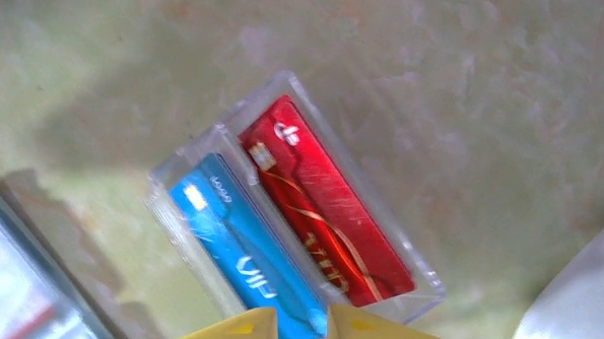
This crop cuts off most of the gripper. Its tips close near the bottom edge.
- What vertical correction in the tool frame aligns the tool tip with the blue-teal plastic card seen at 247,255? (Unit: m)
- Down by 0.030 metres
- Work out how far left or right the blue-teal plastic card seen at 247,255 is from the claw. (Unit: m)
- Left by 0.022 metres
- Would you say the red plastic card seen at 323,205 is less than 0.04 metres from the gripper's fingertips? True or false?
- False
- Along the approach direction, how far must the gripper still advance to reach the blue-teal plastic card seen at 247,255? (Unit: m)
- 0.067 metres
